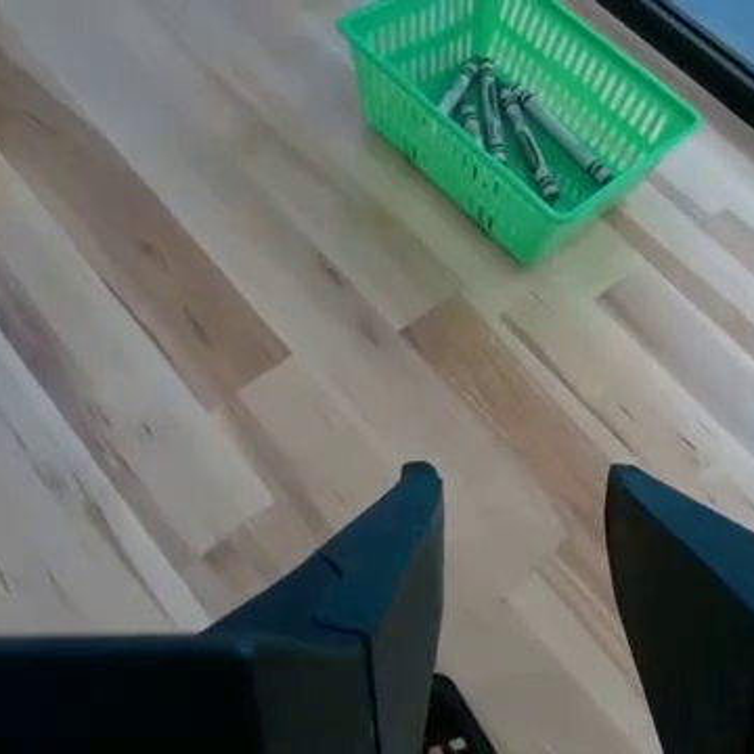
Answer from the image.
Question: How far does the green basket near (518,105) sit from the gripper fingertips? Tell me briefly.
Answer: Looks like 32.6 cm.

